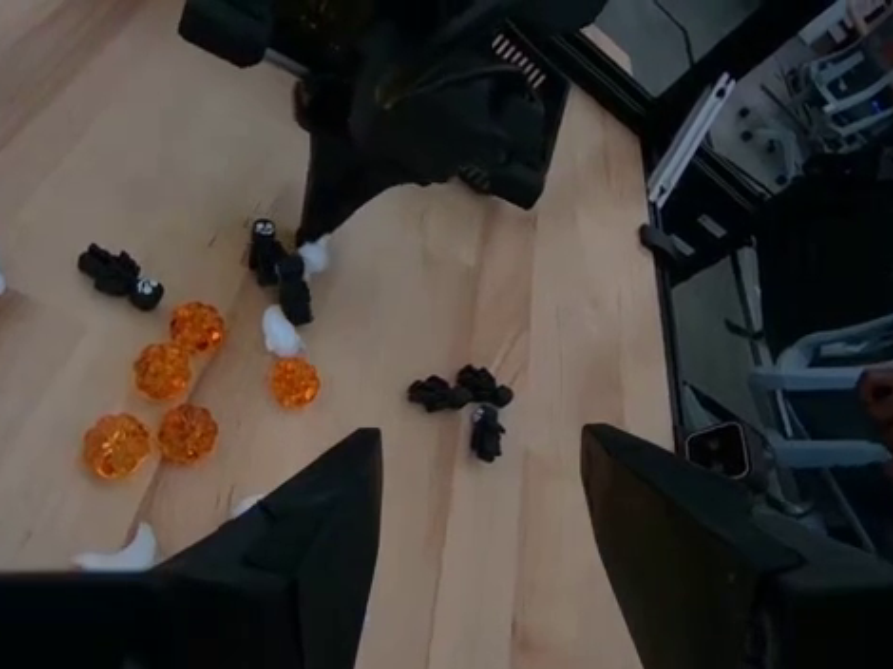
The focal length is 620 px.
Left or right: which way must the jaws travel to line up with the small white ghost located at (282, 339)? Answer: Left.
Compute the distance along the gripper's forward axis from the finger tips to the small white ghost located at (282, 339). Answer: 7.0in.
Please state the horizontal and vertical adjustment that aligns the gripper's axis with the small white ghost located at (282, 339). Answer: 3.3in left, then 1.6in down.
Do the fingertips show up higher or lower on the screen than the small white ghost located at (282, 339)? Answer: Lower.
